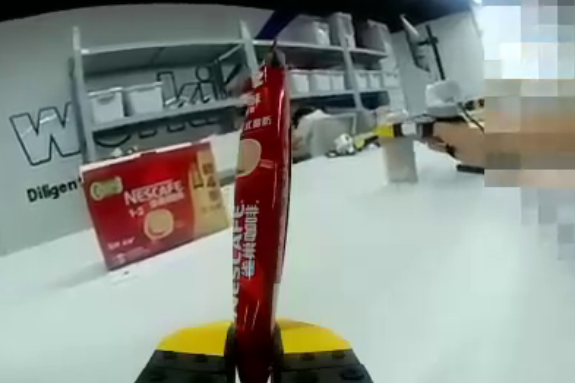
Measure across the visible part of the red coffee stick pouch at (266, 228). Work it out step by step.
Physical size ≈ 1.6 cm
Opposite edges: (234, 227), (286, 229)
Size in pixels = √((286 - 234)² + (229 - 227)²) = 52 px
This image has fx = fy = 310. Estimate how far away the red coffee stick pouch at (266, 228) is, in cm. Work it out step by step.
Distance = focal length · physical size / size in pixels = 310 · 1.6 / 52 = 9.5 cm
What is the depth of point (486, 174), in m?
0.467
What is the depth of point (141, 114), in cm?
209.6
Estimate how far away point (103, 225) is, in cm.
44.6
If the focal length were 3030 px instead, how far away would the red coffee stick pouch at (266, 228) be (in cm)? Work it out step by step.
Distance = focal length · physical size / size in pixels = 3030 · 1.6 / 52 = 93.2 cm
